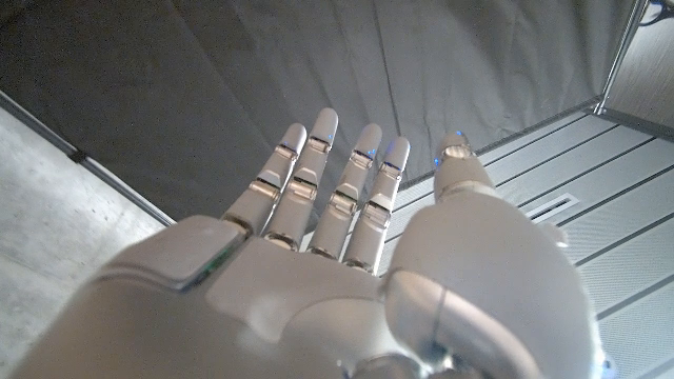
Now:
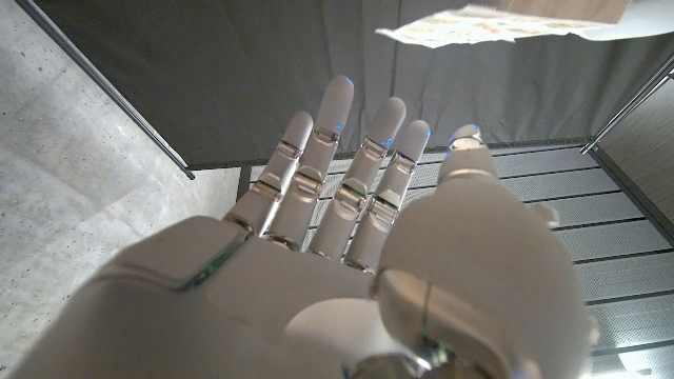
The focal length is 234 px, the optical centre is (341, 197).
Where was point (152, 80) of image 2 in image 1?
[193, 193]
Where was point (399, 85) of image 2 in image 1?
[403, 119]
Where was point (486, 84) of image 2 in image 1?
[479, 89]
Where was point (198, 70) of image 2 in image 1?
[230, 170]
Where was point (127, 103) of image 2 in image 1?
[174, 222]
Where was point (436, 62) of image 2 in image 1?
[428, 88]
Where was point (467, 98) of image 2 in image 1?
[466, 107]
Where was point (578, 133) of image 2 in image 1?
[584, 98]
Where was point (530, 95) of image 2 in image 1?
[522, 83]
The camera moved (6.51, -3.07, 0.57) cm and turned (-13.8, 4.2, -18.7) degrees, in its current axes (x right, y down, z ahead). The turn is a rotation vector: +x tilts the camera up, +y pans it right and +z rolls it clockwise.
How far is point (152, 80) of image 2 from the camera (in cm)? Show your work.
Same point in image 1: (193, 193)
Lens distortion: small, but non-square pixels can throw off triangulation
Depth by eye ≈ 62.4 cm
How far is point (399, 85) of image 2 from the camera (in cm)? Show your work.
Same point in image 1: (403, 119)
Lens distortion: small, but non-square pixels can throw off triangulation
Depth by eye ≈ 67.2 cm
